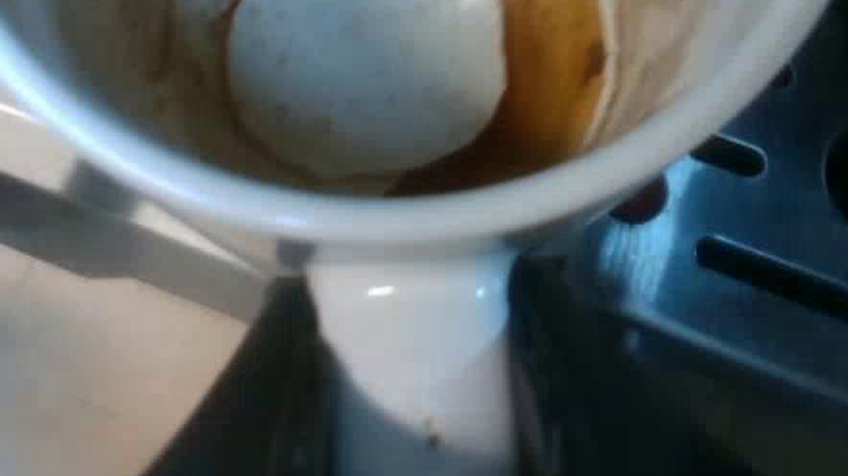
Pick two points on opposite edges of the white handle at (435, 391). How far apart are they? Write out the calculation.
Physical span ≈ 1.4 cm
Opposite edges: (338, 393), (509, 390)
Apparent span = sqrt((509 - 338)^2 + (393 - 390)^2) = 171 px
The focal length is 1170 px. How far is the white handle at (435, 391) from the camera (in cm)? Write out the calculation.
Distance = focal length * physical span / apparent span = 1170 * 1.4 / 171 = 9.6 cm
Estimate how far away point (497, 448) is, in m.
0.098
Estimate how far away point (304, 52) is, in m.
0.160
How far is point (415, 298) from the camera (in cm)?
10.0
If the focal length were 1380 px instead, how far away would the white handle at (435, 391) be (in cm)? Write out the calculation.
Distance = focal length * physical span / apparent span = 1380 * 1.4 / 171 = 11.3 cm
